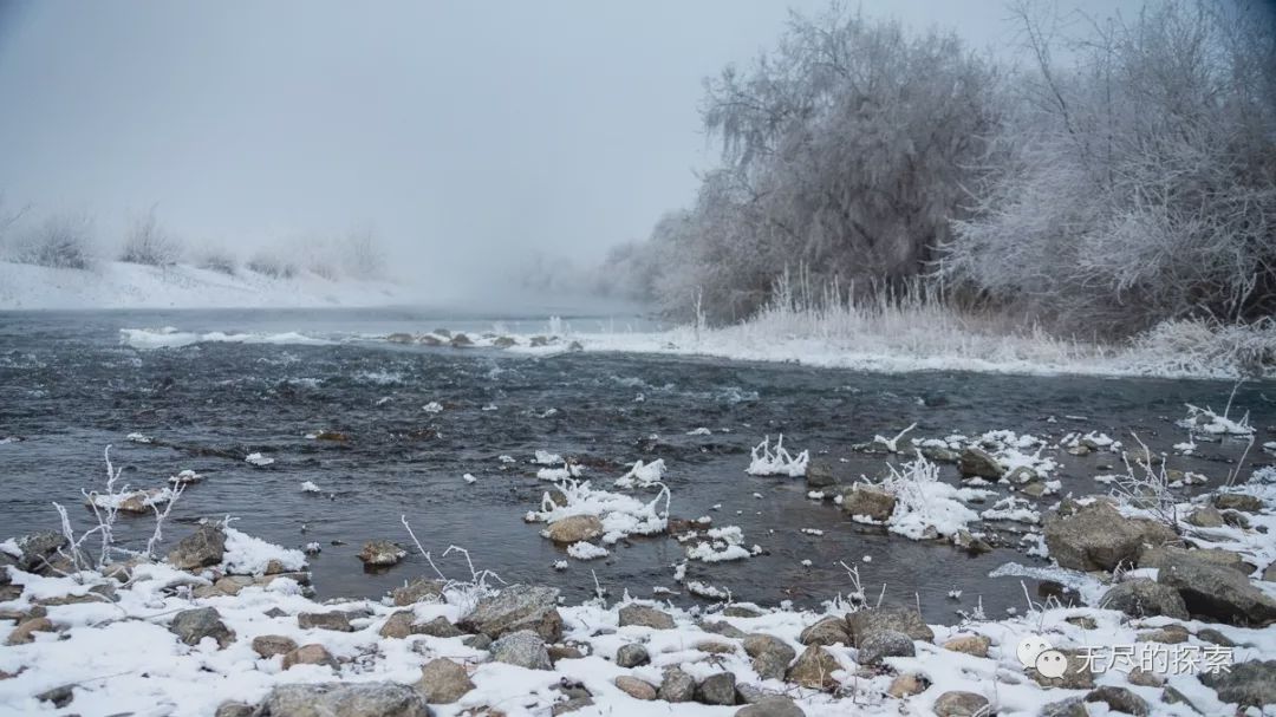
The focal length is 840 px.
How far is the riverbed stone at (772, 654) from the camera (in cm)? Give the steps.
Edge pixels: (744, 652), (796, 652)
Actual size ≈ 20.9 cm
Size in pixels = 796 - 744 = 52 px
Distance from the camera = focal length · actual size / size in pixels = 840 · 20.9 / 52 = 337.6 cm
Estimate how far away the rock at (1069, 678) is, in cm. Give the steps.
Edge pixels: (1028, 672), (1094, 675)
Actual size ≈ 25.1 cm
Size in pixels = √((1094 - 1028)² + (675 - 672)²) = 66 px
Distance from the camera = focal length · actual size / size in pixels = 840 · 25.1 / 66 = 319.5 cm
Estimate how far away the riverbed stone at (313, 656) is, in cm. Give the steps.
Edge pixels: (281, 662), (338, 661)
Actual size ≈ 21.7 cm
Size in pixels = √((338 - 281)² + (662 - 661)²) = 57 px
Distance from the camera = focal length · actual size / size in pixels = 840 · 21.7 / 57 = 319.8 cm
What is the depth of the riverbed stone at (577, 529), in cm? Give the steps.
Edge pixels: (544, 535), (601, 523)
Actual size ≈ 37.8 cm
Size in pixels = √((601 - 544)² + (535 - 523)²) = 58 px
Distance from the camera = focal length · actual size / size in pixels = 840 · 37.8 / 58 = 547.4 cm
